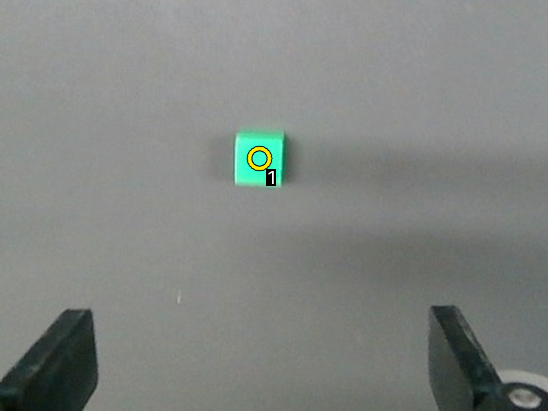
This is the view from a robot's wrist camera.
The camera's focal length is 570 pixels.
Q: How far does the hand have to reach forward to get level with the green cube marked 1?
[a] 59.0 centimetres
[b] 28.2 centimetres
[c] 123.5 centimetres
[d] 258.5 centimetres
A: b
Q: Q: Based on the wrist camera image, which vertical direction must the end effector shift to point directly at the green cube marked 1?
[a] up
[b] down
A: a
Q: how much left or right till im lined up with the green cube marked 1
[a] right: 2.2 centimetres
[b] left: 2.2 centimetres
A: b
